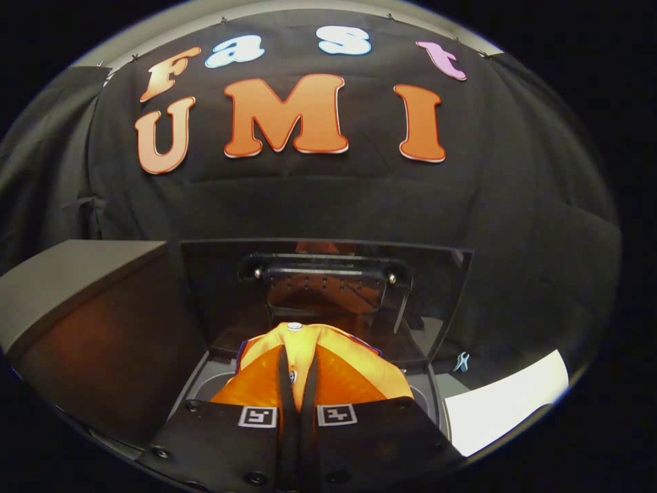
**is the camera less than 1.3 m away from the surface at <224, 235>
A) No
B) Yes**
B

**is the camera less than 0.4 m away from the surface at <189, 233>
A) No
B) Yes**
A

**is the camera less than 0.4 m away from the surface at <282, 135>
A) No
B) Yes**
A

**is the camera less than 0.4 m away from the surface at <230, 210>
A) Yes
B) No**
B

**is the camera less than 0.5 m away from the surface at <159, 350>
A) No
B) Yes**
B

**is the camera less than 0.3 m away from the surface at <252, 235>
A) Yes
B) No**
B

